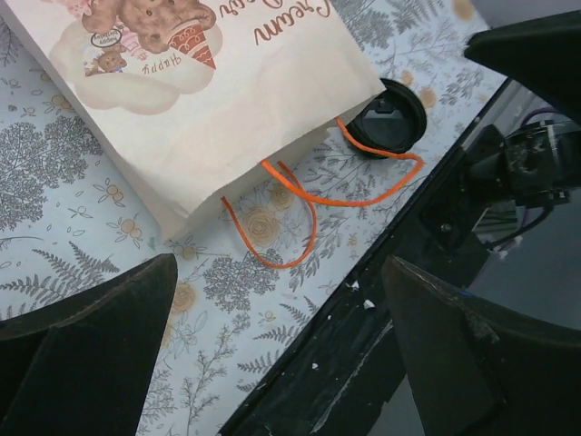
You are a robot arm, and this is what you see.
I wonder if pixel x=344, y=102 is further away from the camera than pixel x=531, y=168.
Nope
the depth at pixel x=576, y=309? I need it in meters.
0.520 meters from the camera.
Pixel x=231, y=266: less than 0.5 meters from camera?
Yep
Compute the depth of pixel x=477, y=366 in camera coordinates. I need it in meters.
I'd say 0.079 meters.
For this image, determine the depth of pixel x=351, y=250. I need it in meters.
0.405 meters.
